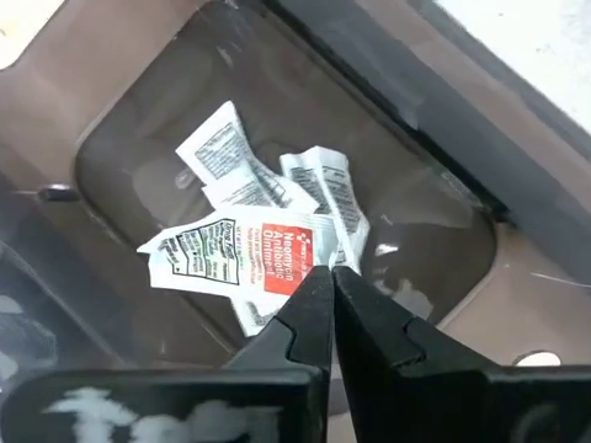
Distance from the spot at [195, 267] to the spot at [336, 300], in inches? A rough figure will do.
Somewhere around 4 inches.
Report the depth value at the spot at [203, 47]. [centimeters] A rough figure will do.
Roughly 18 centimeters.
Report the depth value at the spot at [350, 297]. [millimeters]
86 millimeters.
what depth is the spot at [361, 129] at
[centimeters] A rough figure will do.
It's roughly 17 centimeters from the lens.
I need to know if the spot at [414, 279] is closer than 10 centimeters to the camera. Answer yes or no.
No.
